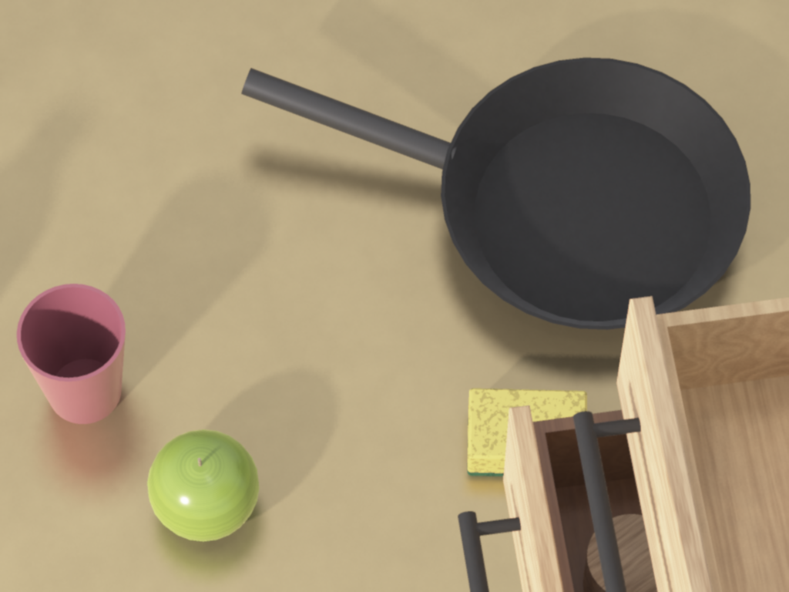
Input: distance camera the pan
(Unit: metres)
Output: 2.27
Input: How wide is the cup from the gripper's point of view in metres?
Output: 0.08
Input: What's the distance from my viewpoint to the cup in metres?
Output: 2.19
